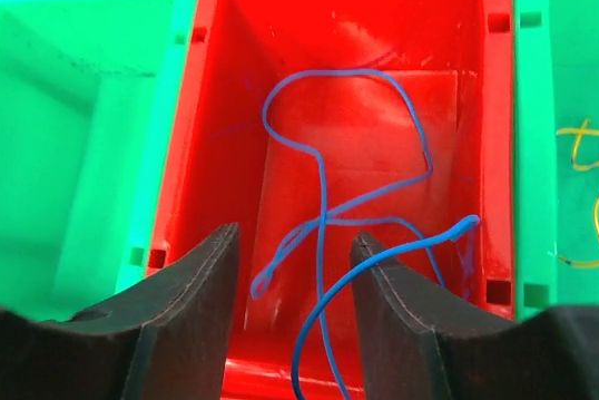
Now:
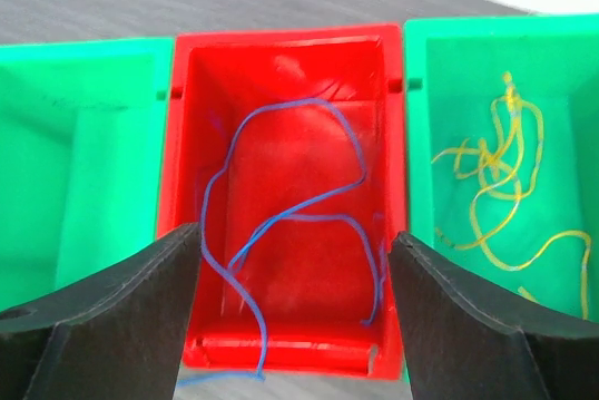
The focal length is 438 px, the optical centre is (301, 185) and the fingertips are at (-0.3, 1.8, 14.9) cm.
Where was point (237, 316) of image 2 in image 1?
[268, 333]
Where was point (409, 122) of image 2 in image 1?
[519, 75]
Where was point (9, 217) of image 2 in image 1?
[4, 190]
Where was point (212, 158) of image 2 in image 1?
[237, 130]
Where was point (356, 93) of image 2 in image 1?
[432, 56]
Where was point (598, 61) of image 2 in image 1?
out of view
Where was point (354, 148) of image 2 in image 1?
[424, 130]
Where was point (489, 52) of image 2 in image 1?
out of view
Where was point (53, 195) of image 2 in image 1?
[64, 171]
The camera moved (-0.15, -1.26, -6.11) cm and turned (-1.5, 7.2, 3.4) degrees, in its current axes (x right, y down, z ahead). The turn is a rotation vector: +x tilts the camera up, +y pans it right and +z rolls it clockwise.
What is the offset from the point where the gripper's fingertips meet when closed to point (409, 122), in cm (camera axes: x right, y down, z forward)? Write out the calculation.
Same point in image 1: (519, 75)
Lens distortion: small
Corrected for the turn = (519, 75) rotated by (1.5, -7.2, -3.4) degrees = (449, 58)
Parallax in y = 58 - 122 = -64 px
Pixels from centre = 58 - 185 = -127 px
Depth = (focal length · move down - pixels from centre · move ahead) / parallax = (438 · (-1.26) - (-127) · (-6.11)) / (-64) = (-551.88 - 775.97) / (-64) = -1327.85 / (-64) = 20.7 cm
Right of the camera = (x - centre x) · depth / focal length = (409 - 301) · 20.7 / 438 = 5.1 cm
Down from the camera = (y - centre y) · depth / focal length = (122 - 185) · 20.7 / 438 = -3.0 cm
Offset = (right, down, depth) - fingertips = (5.1, -3.0, 20.7) - (-0.3, 1.8, 14.9) = (5.4, -4.8, 5.8) cm
Between the fingers? no
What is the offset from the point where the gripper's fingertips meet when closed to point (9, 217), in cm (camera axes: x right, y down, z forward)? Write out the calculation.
Same point in image 1: (4, 190)
Lens distortion: small
Corrected for the turn = (4, 190) rotated by (1.5, -7.2, -3.4) degrees = (-84, 200)
Parallax in x = -84 - 9 = -93 px
Pixels from centre = -84 - 301 = -385 px
Depth = (focal length · move right - pixels from centre · move ahead) / parallax = (438 · (-0.15) - (-385) · (-6.11)) / (-93) = (-65.7 - 2352.35) / (-93) = -2418.05 / (-93) = 26.0 cm
Right of the camera ≈ -17.6 cm
Down from the camera ≈ 1.9 cm
Offset = (right, down, depth) - fingertips = (-17.6, 1.9, 26.0) - (-0.3, 1.8, 14.9) = (-17.3, 0.1, 11.1) cm
Between the fingers? no
